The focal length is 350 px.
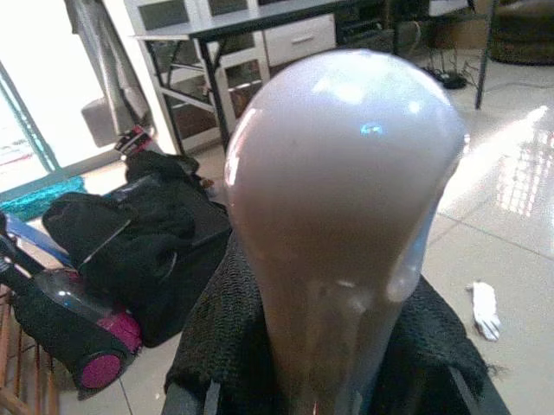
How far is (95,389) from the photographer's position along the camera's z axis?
85.3 cm

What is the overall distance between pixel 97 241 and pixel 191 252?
0.218 m

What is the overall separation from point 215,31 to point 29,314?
2.676ft

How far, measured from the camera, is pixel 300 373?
57mm

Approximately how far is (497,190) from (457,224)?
251 millimetres

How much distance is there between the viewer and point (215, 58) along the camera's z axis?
3.584 ft

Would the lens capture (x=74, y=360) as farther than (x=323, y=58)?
Yes

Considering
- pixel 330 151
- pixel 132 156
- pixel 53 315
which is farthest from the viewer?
pixel 132 156

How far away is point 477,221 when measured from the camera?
1.117 meters

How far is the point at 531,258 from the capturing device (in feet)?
3.145

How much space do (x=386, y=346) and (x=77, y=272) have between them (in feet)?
3.083

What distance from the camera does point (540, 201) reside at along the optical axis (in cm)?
114.6

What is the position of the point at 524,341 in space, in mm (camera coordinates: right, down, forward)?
(530, 292, 769)

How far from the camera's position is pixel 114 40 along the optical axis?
1.758 meters

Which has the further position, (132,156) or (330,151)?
(132,156)

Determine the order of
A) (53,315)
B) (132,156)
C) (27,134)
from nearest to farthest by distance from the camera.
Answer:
(53,315)
(132,156)
(27,134)

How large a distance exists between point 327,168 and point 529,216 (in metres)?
1.294

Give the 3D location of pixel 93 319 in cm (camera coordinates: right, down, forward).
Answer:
(-42.8, 25.8, 80.9)

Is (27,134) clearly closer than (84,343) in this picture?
No

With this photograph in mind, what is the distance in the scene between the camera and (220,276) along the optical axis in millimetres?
70

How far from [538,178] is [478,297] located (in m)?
0.654

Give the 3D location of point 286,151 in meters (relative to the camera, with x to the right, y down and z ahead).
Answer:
(0.001, -0.009, 0.055)

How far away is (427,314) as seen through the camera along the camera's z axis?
6.3 centimetres
